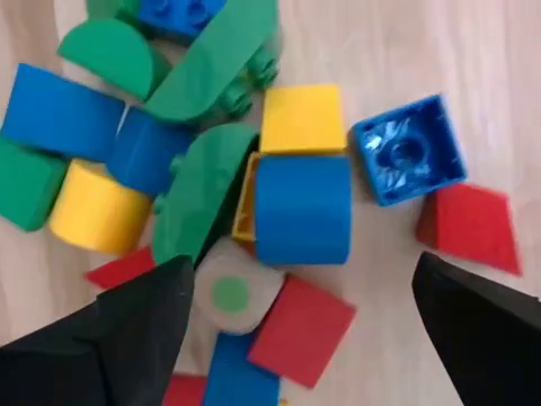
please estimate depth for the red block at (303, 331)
Its depth is about 14.2 cm.
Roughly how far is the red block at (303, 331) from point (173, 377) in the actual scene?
6.7 cm
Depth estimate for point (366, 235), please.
Roughly 15.8 cm.
